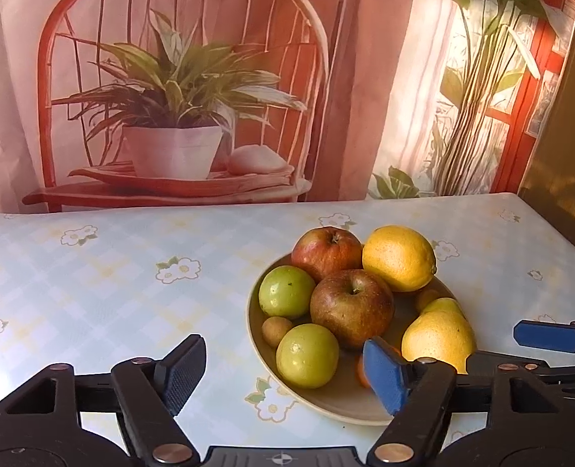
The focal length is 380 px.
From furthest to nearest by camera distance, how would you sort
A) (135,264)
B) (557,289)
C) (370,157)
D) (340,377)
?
(370,157) > (557,289) > (135,264) > (340,377)

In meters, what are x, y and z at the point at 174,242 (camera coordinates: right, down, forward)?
(-0.122, 0.009, 0.395)

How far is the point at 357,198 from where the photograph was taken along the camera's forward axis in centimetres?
66.9

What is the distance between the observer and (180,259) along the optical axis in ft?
1.23

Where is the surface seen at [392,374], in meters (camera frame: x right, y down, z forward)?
(0.032, 0.042, 0.105)

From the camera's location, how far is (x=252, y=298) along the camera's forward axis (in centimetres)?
30.6

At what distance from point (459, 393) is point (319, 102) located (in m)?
0.50

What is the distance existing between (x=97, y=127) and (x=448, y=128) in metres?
0.57

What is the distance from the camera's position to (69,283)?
1.068 ft

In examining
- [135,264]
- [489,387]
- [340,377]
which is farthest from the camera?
[135,264]

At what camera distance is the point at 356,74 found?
1.686 ft

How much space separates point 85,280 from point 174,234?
114 mm

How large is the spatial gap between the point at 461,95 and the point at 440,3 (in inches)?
6.73

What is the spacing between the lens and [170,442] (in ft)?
0.20

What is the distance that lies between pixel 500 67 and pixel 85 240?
2.286 feet

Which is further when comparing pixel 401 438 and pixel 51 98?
pixel 51 98

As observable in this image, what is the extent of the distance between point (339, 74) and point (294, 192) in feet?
0.67

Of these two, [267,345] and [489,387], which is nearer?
[489,387]

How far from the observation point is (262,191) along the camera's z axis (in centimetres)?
58.8

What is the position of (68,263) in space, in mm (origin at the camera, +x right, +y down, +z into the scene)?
(-231, 29, 347)

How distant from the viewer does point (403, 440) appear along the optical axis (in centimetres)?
6.2

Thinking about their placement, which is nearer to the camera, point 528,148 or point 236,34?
point 236,34

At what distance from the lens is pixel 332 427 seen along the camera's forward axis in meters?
0.25
